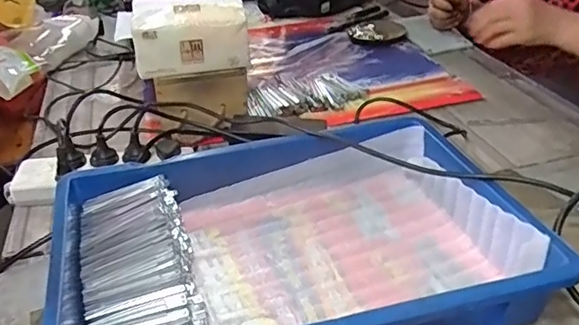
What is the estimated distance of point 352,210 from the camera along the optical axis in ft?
2.023

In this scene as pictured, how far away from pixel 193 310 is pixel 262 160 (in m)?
0.217

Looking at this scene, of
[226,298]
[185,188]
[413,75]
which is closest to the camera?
[226,298]

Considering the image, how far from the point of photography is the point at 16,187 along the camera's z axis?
0.624 m

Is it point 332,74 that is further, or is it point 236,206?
point 332,74

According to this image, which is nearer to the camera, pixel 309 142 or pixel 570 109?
pixel 309 142

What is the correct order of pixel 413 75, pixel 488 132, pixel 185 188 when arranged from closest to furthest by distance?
pixel 185 188
pixel 488 132
pixel 413 75

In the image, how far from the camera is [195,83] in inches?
28.71

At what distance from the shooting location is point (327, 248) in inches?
21.98

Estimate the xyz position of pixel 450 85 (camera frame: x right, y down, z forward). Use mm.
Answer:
(255, -122, 875)

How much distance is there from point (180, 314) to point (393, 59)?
2.265 ft

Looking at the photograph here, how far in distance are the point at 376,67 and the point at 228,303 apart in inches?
23.73

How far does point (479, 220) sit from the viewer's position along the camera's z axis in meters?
0.543

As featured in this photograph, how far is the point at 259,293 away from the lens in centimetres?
50.7

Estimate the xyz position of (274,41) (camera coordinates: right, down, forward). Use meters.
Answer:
(-0.033, -0.250, 1.114)

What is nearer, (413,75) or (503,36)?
(503,36)

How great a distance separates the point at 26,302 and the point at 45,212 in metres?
0.149

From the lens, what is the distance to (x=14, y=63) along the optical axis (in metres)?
0.913

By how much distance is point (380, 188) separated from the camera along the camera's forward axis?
25.48 inches

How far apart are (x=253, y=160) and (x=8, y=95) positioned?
1.743 ft

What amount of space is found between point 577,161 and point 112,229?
0.562 metres

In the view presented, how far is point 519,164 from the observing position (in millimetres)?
708

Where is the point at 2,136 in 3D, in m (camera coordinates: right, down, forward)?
(-0.539, -0.049, 0.968)
